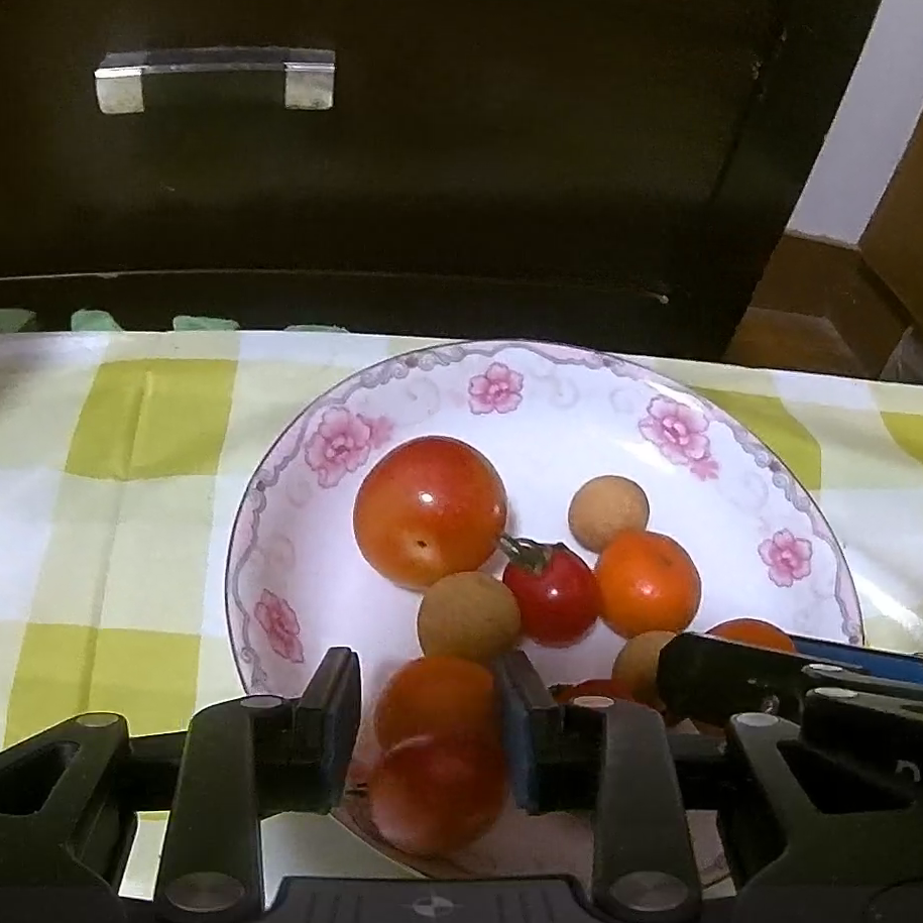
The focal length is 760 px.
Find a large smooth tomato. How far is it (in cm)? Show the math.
Location: (431, 507)
Opposite edges: (355, 536), (502, 483)
Size in pixels = sqrt((502 - 355)^2 + (536 - 483)^2) = 156 px
True size: about 4.3 cm
Distance from the camera = focal length * true size / size in pixels = 760 * 4.3 / 156 = 20.9 cm
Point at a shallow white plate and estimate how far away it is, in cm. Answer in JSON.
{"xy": [560, 417], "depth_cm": 26.1}
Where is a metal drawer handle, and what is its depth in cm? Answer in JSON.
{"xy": [251, 66], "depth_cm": 24.0}
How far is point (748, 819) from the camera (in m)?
0.080
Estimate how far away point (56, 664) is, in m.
0.197
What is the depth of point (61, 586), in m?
0.213
